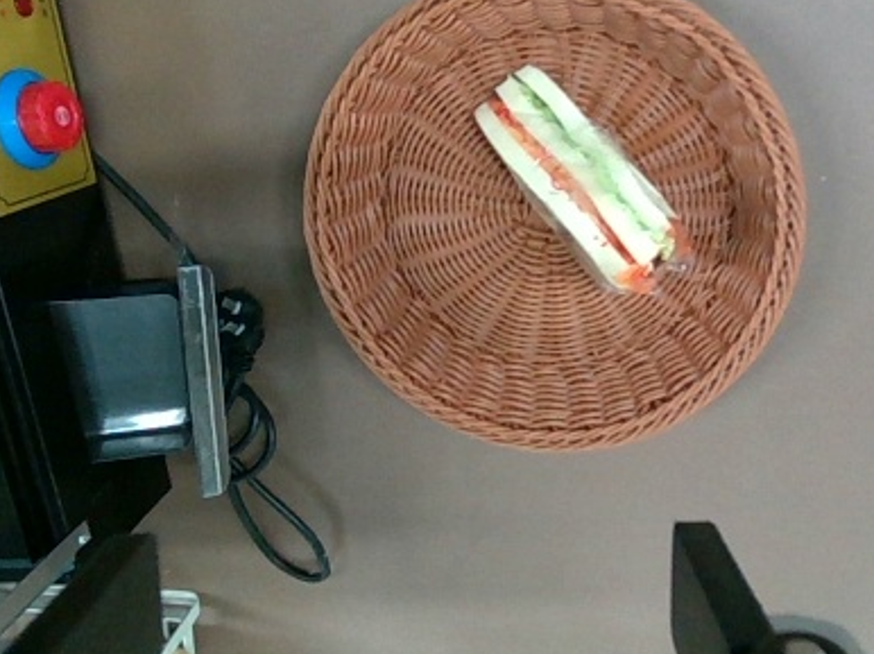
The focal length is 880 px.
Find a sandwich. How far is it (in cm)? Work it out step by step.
Position in the image: (621, 227)
Endpoints: (546, 214), (619, 149)
Apparent span = √((619 - 546)² + (214 - 149)²) = 98 px
Actual span ≈ 5.1 cm
Depth = focal length · actual span / apparent span = 880 · 5.1 / 98 = 45.8 cm
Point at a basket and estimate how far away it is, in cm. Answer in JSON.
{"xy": [456, 293], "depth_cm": 57.4}
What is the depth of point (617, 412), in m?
0.55
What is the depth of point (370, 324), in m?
0.55
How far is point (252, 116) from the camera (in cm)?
56.6
